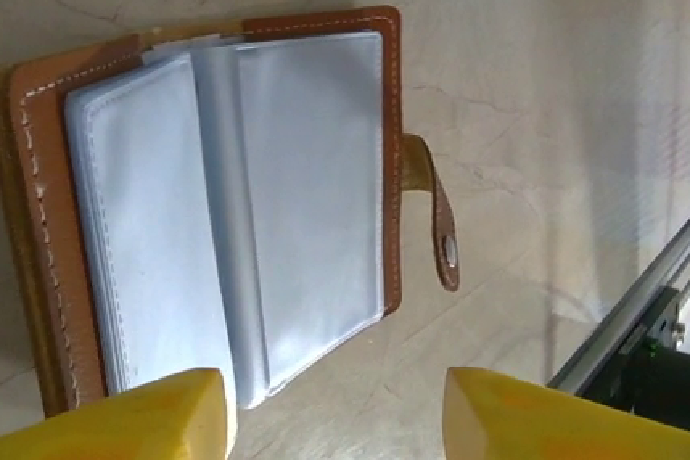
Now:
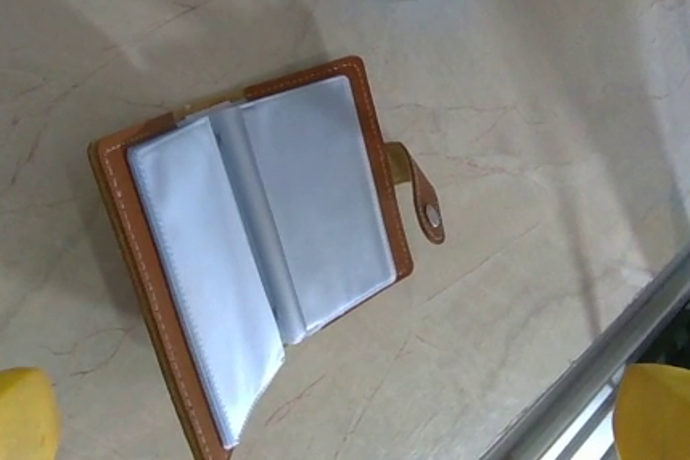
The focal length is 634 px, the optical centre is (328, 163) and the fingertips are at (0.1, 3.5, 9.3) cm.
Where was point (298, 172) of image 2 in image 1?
[295, 160]
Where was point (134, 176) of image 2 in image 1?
[71, 143]
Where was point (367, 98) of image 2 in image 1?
[395, 70]
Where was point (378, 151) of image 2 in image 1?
[394, 145]
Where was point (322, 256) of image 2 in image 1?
[303, 283]
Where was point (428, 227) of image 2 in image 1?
[445, 267]
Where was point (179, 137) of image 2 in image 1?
[149, 84]
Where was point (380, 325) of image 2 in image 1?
[348, 373]
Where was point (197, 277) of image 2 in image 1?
[145, 323]
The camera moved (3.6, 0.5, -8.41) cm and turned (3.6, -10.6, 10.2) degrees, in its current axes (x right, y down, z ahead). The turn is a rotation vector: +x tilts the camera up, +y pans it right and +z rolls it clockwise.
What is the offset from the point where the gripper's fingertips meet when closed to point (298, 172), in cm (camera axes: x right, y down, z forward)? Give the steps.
Match in image 1: (295, 160)
Lens distortion: small
With the camera's turn undone = (295, 160) rotated by (-3.6, 10.6, -10.2) degrees = (416, 195)
Disparity in x = 416 - 298 = 118 px
Pixels from centre = 416 - 328 = 88 px
Depth = (focal length · move right - pixels from centre · move ahead) / disparity = (634 · 3.6 - 88 · (-8.41)) / 118 = (2282.4 - (-740.08)) / 118 = 3022.48 / 118 = 25.6 cm
Right of the camera = (x - centre x) · depth / focal length = (298 - 328) · 25.6 / 634 = -1.2 cm
Down from the camera = (y - centre y) · depth / focal length = (172 - 163) · 25.6 / 634 = 0.4 cm
Offset = (right, down, depth) - fingertips = (-1.2, 0.4, 25.6) - (0.1, 3.5, 9.3) = (-1.3, -3.1, 16.3) cm
Between the fingers? no
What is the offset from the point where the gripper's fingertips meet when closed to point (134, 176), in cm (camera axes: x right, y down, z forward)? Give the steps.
Match in image 1: (71, 143)
Lens distortion: small
With the camera's turn undone = (71, 143) rotated by (-3.6, 10.6, -10.2) degrees = (202, 216)
Disparity in x = 202 - 134 = 68 px
Pixels from centre = 202 - 328 = -126 px
Depth = (focal length · move right - pixels from centre · move ahead) / disparity = (634 · 3.6 - (-126) · (-8.41)) / 68 = (2282.4 - 1059.66) / 68 = 1222.74 / 68 = 18.0 cm
Right of the camera = (x - centre x) · depth / focal length = (134 - 328) · 18.0 / 634 = -5.5 cm
Down from the camera = (y - centre y) · depth / focal length = (176 - 163) · 18.0 / 634 = 0.4 cm
Offset = (right, down, depth) - fingertips = (-5.5, 0.4, 18.0) - (0.1, 3.5, 9.3) = (-5.6, -3.1, 8.7) cm
Between the fingers? no
